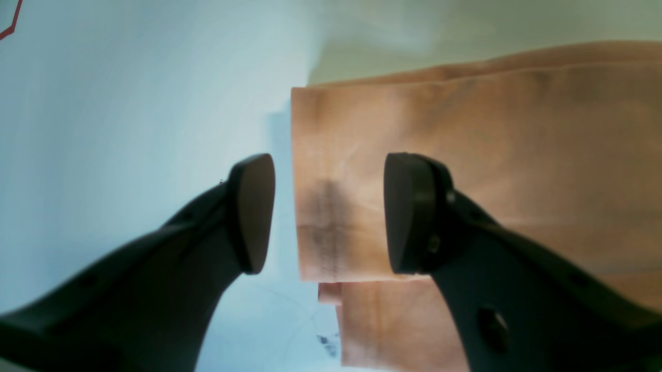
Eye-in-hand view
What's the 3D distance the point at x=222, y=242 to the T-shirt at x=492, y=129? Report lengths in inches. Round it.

about 6 in

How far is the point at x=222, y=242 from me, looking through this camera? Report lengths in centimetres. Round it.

about 8 cm

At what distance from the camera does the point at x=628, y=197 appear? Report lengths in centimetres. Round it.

about 14 cm

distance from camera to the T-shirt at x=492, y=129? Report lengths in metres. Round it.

about 0.15 m

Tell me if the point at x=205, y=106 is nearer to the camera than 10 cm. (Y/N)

N

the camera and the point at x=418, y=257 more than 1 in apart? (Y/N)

Y

